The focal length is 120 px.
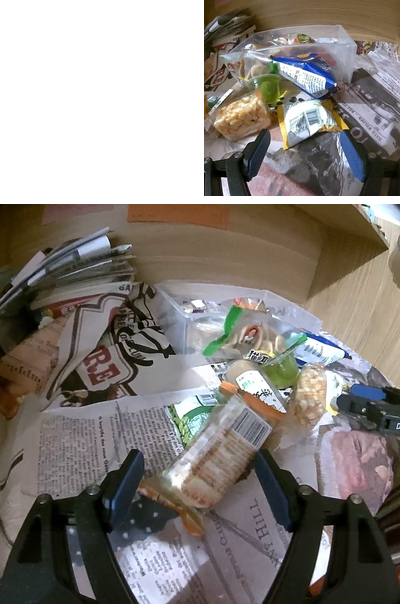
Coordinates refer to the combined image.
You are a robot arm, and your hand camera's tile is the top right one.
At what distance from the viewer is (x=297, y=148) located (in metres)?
0.13

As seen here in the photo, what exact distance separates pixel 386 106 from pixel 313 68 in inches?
5.20

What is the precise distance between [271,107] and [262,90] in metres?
0.03

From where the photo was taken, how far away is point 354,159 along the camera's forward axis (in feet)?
0.23

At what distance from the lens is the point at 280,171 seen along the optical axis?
4.28 inches

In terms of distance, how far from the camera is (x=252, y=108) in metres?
0.12

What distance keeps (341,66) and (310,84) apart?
93mm

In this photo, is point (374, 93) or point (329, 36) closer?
point (374, 93)

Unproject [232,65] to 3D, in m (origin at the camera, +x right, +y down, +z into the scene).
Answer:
(-0.111, -0.053, 0.162)

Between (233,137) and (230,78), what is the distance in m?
0.20

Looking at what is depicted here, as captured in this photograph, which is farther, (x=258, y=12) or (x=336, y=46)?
(x=258, y=12)

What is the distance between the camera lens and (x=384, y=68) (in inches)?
9.14

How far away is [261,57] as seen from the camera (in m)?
0.16

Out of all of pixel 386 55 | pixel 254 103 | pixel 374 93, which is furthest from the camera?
pixel 386 55

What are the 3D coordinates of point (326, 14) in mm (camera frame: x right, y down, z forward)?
(75, -261, 295)

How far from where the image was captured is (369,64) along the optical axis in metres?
0.25

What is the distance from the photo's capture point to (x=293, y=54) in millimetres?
183
